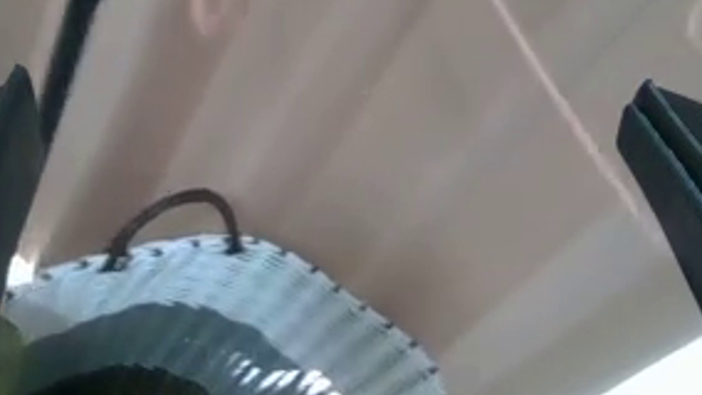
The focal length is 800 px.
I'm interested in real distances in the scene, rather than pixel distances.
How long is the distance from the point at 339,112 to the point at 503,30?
19.6 centimetres

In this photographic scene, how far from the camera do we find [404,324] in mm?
1141

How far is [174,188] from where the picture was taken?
3.262ft

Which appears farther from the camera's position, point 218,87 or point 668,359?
point 668,359

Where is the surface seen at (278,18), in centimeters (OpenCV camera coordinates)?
(-7.2, -17.7, 78.4)

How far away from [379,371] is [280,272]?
16.5cm

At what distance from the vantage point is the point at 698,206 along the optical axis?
0.170 m

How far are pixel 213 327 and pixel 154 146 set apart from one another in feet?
0.752

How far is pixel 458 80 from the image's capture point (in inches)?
32.36

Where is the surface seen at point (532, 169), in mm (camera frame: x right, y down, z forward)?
(198, -32, 903)

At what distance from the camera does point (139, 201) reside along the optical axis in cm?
101.9

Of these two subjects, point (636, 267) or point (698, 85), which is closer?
point (698, 85)

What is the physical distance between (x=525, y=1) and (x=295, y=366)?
506 millimetres

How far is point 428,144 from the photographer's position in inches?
35.15

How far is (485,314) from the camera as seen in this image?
1.116 meters

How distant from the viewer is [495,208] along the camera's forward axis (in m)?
0.958

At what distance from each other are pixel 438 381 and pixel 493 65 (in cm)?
34.3

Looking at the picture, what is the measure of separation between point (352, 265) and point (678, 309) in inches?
16.27

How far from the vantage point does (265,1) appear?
77.1cm

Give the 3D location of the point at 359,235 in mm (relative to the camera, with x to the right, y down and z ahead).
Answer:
(10, 47, 1019)

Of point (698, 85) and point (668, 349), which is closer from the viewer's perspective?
point (698, 85)
